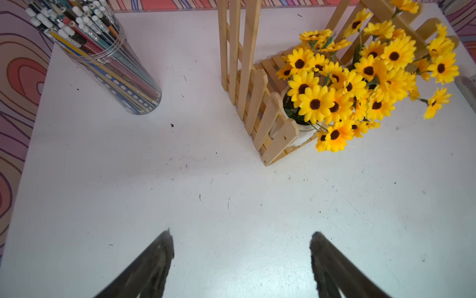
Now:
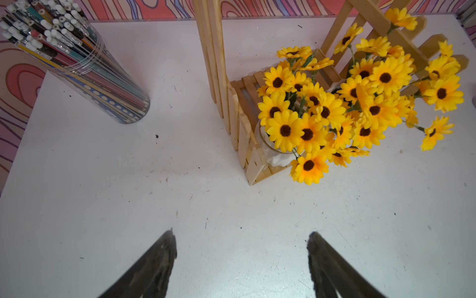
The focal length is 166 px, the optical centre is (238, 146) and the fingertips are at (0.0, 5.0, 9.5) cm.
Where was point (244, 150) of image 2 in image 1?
[266, 131]
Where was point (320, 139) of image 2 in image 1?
[347, 110]
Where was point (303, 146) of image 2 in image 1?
[331, 117]
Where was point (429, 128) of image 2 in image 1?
[432, 98]
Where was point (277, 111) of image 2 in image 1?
[308, 87]
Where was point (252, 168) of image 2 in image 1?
[275, 146]
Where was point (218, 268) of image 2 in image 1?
[243, 243]
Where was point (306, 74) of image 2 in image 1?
[325, 55]
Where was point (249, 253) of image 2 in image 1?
[270, 227]
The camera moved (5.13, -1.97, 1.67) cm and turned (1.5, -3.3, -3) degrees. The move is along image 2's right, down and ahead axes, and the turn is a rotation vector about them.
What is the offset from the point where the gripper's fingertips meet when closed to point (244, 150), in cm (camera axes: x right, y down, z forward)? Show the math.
Same point in image 1: (266, 131)
Lens distortion: small
Corrected for the turn = (266, 131) rotated by (-1.5, 3.3, 3) degrees = (277, 137)
Parallax in x = 277 - 244 = 33 px
Pixels from centre = 277 - 238 = 39 px
Depth = (focal length * move right - pixels from centre * move ahead) / parallax = (166 * 5.13 - 39 * 1.67) / 33 = (851.58 - 65.13) / 33 = 786.45 / 33 = 23.8 cm
Right of the camera = (x - centre x) * depth / focal length = (244 - 238) * 23.8 / 166 = 0.9 cm
Down from the camera = (y - centre y) * depth / focal length = (150 - 146) * 23.8 / 166 = 0.6 cm
From the fingertips = (right, down, depth) - fingertips = (0.9, 0.6, 23.8) - (0.0, 5.0, 9.5) = (0.9, -4.4, 14.3) cm
Between the fingers? no
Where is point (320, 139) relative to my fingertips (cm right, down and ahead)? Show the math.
Same point in image 1: (347, 110)
Lens distortion: small
Corrected for the turn = (347, 110) rotated by (-1.5, 3.3, 3) degrees = (362, 119)
Parallax in x = 362 - 320 = 42 px
Pixels from centre = 362 - 238 = 124 px
Depth = (focal length * move right - pixels from centre * move ahead) / parallax = (166 * 5.13 - 124 * 1.67) / 42 = (851.58 - 207.08) / 42 = 644.5 / 42 = 15.3 cm
Right of the camera = (x - centre x) * depth / focal length = (320 - 238) * 15.3 / 166 = 7.6 cm
Down from the camera = (y - centre y) * depth / focal length = (139 - 146) * 15.3 / 166 = -0.6 cm
From the fingertips = (right, down, depth) - fingertips = (7.6, -0.6, 15.3) - (0.0, 5.0, 9.5) = (7.6, -5.6, 5.8) cm
Between the fingers? no
